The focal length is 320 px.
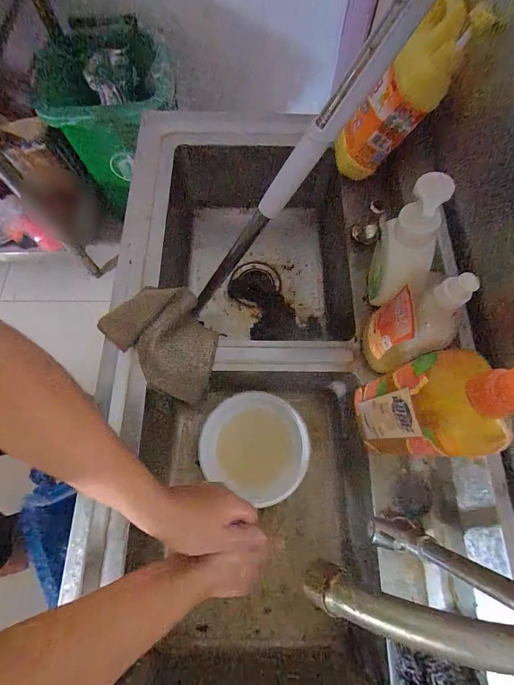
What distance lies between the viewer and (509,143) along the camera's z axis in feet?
1.50

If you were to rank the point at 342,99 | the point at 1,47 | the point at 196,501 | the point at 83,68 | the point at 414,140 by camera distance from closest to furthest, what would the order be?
the point at 342,99 → the point at 196,501 → the point at 414,140 → the point at 1,47 → the point at 83,68

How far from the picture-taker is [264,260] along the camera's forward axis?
0.73 metres

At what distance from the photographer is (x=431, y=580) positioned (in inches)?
14.79

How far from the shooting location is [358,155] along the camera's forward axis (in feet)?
1.69

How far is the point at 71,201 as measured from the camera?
1.19m

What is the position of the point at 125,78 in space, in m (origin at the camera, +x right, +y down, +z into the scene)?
(-0.433, -0.867, 1.054)

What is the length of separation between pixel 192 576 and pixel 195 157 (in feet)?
2.26

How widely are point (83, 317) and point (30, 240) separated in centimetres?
37.4

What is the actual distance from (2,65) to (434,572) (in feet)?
5.20

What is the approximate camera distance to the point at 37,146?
42.35 inches

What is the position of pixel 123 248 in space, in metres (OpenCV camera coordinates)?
(-0.546, -0.386, 1.311)

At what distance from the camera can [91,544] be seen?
1.271 feet

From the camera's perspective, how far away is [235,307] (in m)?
0.69

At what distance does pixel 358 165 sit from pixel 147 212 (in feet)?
3.07

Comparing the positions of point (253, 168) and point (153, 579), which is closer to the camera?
point (153, 579)

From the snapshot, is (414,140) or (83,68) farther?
(83,68)

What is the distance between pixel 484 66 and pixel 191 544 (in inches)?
25.81

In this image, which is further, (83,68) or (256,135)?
(83,68)

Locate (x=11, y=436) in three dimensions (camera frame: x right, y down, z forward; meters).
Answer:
(-0.224, 0.086, 0.292)

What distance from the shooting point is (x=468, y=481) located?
34.5 cm

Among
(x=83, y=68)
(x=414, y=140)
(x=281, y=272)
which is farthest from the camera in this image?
(x=83, y=68)

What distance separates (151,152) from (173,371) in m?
0.88
